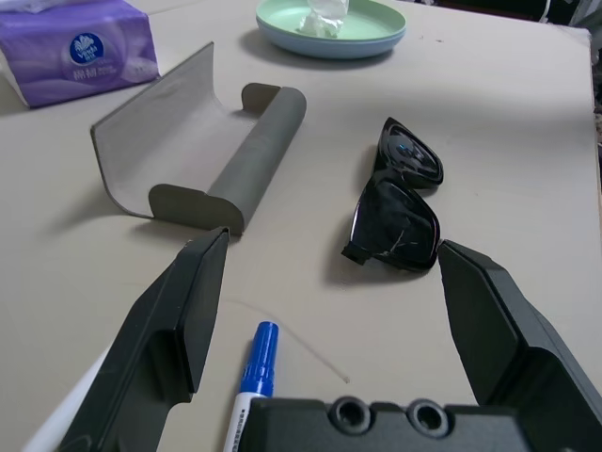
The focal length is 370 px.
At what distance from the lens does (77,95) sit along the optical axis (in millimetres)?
334

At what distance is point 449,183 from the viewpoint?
27.8 centimetres

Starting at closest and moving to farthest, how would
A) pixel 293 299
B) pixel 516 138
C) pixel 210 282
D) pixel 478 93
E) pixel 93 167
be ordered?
pixel 210 282, pixel 293 299, pixel 93 167, pixel 516 138, pixel 478 93

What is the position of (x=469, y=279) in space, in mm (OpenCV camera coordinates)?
(48, 14, 103)

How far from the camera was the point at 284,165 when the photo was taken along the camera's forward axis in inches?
11.12

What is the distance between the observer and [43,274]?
198 mm

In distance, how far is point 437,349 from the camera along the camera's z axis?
18.0 cm

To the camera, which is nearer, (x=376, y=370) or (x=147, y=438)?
(x=147, y=438)

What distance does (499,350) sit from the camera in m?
0.085

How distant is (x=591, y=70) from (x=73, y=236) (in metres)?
0.604

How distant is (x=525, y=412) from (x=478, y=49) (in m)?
0.555

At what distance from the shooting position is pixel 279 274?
208mm

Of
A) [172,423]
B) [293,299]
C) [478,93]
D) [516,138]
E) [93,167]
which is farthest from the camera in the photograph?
[478,93]

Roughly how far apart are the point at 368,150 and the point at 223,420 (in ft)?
0.747

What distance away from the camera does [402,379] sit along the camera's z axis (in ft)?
0.552

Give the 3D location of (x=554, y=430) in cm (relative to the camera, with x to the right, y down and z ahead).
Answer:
(5.1, 4.0, 7.3)

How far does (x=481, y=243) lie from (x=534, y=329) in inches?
6.54

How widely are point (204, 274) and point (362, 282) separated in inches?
4.92

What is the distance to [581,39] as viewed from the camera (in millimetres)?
565

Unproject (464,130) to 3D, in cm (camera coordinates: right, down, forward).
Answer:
(15.2, -9.0, 33.8)

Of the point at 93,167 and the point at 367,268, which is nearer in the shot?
the point at 367,268

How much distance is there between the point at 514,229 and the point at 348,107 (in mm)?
190

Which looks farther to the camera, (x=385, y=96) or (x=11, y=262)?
(x=385, y=96)
